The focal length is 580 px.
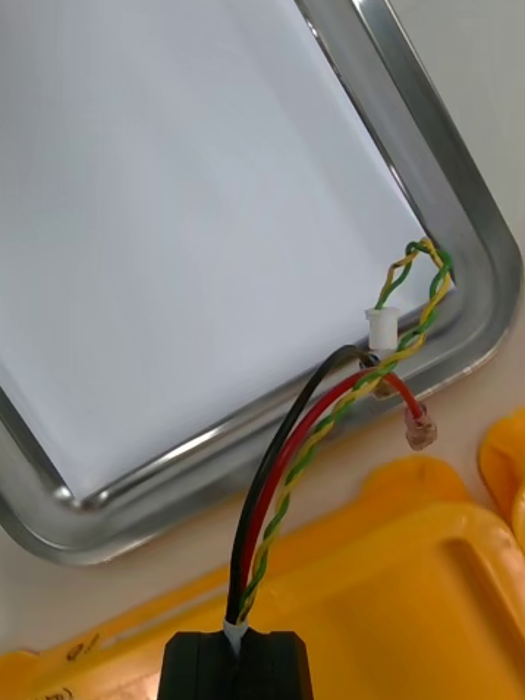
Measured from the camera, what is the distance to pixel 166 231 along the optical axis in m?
0.262

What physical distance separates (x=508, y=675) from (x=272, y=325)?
0.731 feet

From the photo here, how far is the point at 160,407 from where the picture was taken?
0.280m

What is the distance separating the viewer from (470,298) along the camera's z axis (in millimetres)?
246

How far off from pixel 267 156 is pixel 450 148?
0.249ft

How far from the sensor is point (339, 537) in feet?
0.777

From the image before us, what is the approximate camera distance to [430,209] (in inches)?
9.70

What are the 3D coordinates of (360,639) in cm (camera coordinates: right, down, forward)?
(5.1, 15.2, 30.1)

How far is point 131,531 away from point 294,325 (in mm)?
122

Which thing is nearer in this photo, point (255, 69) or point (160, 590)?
point (255, 69)

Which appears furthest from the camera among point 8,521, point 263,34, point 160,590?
point 160,590

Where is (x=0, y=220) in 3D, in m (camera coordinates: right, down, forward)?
(-0.122, -0.060, 0.266)

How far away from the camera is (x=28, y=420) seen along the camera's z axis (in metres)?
0.286

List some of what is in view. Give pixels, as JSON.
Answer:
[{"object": "cable", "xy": [289, 446]}]

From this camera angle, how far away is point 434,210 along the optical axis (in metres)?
0.243

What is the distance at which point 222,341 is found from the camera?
27.1cm

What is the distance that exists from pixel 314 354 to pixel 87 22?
174 millimetres

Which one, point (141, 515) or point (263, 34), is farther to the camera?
point (141, 515)
